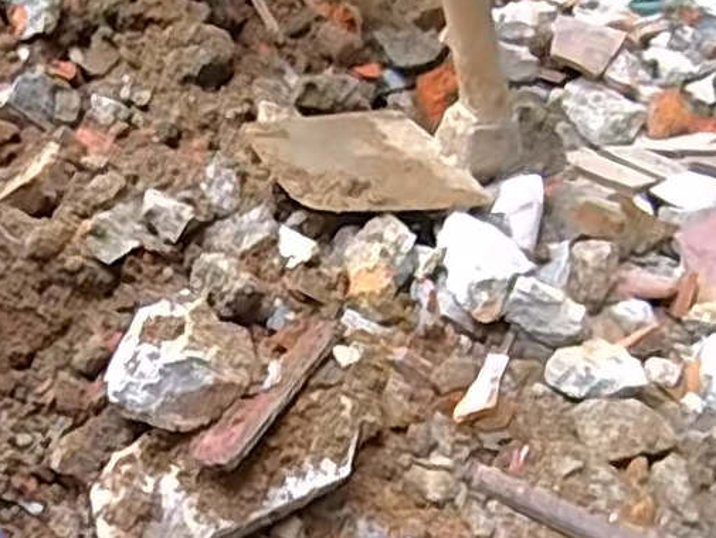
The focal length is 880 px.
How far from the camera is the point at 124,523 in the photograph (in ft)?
1.69

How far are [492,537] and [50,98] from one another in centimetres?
47.0

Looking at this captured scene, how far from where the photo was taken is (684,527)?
1.676 feet

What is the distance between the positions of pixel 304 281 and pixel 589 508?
0.22 metres

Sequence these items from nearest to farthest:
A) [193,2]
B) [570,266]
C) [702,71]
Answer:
[570,266], [193,2], [702,71]

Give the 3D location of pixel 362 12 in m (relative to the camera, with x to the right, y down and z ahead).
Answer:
(0.005, -0.285, 0.950)

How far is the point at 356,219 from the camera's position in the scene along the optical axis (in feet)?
2.04

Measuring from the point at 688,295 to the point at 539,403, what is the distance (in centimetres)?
16.2

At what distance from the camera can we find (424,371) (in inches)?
22.39

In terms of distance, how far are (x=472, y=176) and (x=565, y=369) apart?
180 mm

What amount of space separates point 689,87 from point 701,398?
537 millimetres

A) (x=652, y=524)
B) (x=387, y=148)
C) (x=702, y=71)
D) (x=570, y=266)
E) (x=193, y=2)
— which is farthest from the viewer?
(x=702, y=71)

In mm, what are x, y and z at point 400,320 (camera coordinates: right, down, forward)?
(27, 31, 572)

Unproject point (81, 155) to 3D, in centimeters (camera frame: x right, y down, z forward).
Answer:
(-21.0, -8.7, 66.7)

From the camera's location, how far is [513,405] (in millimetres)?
563

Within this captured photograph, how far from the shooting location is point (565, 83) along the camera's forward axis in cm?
97.1

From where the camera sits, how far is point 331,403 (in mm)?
528

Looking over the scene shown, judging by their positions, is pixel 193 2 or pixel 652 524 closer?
pixel 652 524

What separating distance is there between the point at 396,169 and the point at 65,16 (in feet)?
1.02

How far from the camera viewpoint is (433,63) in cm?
90.9

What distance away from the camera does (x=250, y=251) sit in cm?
60.9

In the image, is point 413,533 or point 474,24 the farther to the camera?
point 474,24
